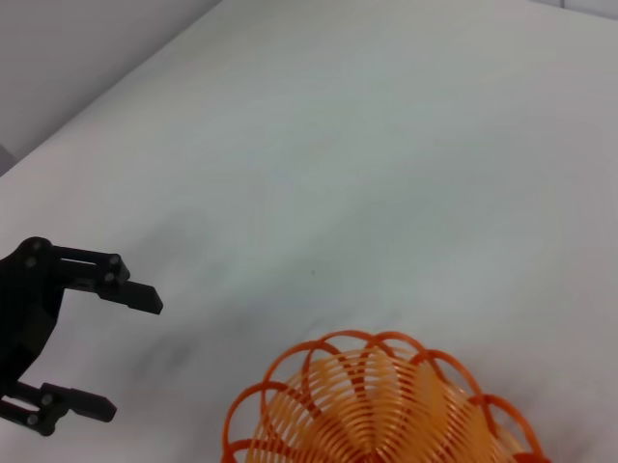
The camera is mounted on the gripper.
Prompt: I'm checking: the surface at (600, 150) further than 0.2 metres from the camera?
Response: yes

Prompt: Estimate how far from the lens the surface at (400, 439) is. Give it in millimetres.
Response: It's about 274 millimetres away.

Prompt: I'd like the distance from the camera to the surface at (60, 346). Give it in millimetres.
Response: It's about 435 millimetres away.

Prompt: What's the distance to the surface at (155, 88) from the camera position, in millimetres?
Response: About 639 millimetres from the camera.

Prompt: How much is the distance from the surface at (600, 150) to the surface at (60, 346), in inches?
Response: Best guess: 15.3 inches.

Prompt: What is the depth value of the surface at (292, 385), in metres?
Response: 0.293 metres from the camera.

